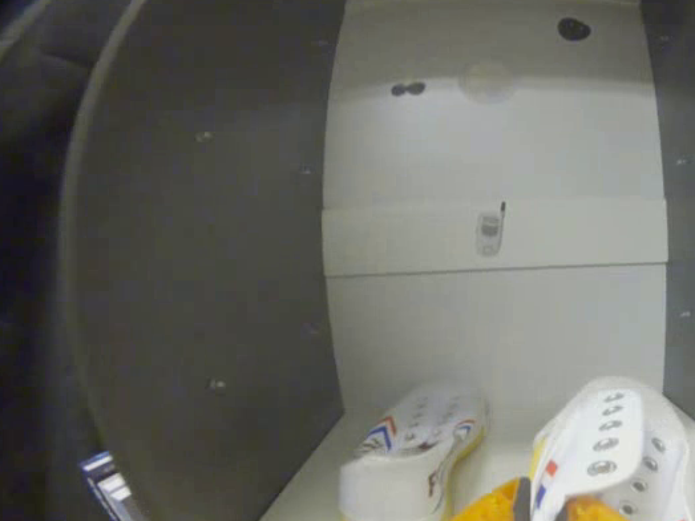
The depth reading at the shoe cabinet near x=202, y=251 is 25.8 centimetres.
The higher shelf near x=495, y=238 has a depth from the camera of 39.6 centimetres.
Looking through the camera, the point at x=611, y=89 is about 36.7 centimetres away.
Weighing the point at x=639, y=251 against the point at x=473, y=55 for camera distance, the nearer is the point at x=639, y=251.
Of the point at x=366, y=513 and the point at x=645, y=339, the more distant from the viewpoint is the point at x=645, y=339.
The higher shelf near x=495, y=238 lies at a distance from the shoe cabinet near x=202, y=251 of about 26.8 centimetres.
